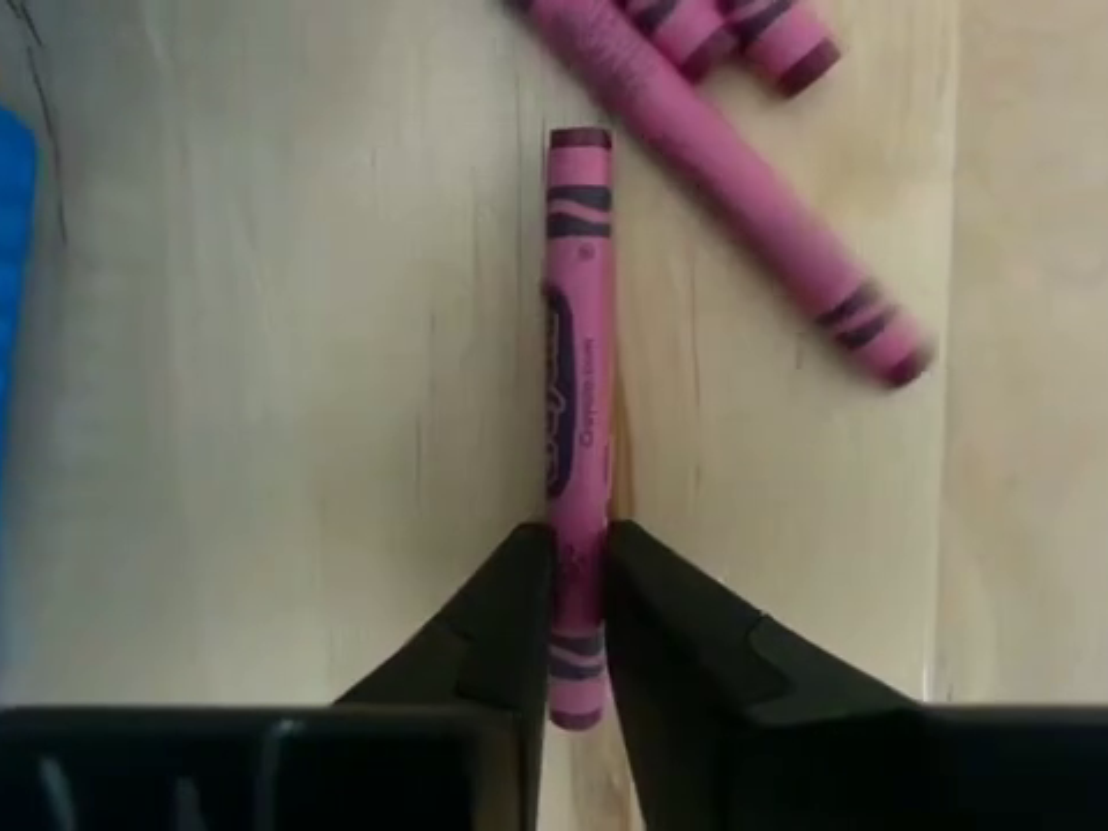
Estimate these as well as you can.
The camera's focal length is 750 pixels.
**what is distance of the magenta paper-wrapped crayon @ (578, 160) to the camera**
90mm

**What is the true length of the magenta paper-wrapped crayon @ (578, 160), not its size in pixels?**
78mm

